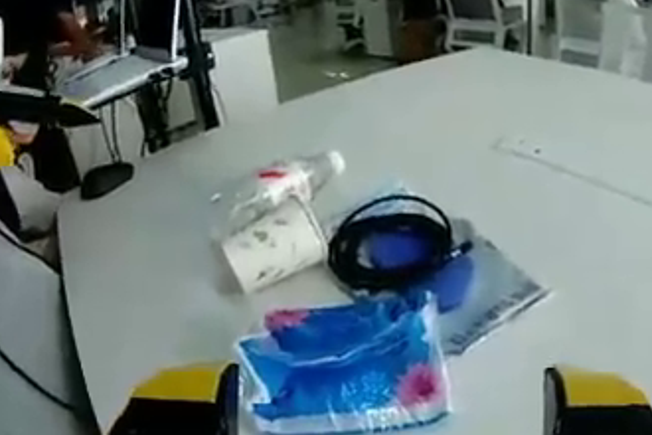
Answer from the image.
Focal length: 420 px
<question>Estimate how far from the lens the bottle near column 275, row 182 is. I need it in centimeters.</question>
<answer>43.4 cm</answer>
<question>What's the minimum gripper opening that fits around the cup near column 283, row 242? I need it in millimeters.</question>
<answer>55 mm</answer>
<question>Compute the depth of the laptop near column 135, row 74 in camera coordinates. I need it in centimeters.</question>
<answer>60.8 cm</answer>
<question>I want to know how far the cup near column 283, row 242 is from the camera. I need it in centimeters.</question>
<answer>34.3 cm</answer>
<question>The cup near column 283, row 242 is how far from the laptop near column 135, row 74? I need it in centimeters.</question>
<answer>50.0 cm</answer>
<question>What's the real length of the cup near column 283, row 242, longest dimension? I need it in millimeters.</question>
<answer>81 mm</answer>
